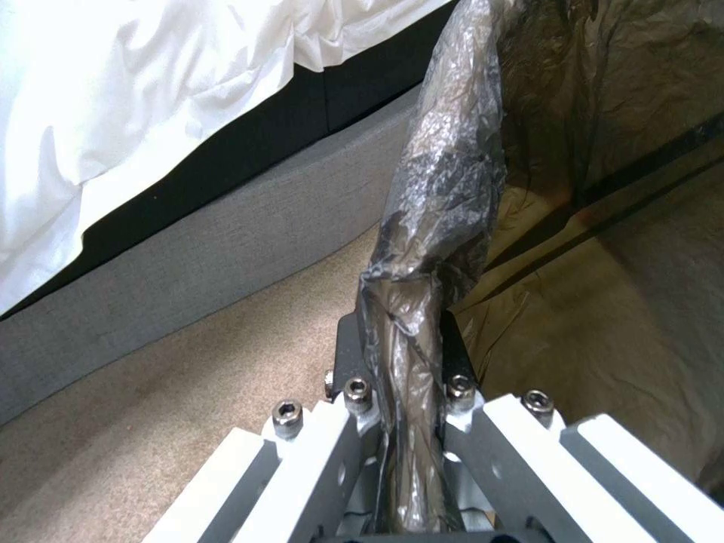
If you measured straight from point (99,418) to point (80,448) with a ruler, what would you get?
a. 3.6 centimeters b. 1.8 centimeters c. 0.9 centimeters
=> a.
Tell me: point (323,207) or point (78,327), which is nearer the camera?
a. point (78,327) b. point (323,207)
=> a.
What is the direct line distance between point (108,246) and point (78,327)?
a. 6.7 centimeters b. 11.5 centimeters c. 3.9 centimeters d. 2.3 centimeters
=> b.
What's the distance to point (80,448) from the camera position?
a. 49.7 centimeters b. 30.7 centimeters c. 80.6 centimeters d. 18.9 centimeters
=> a.
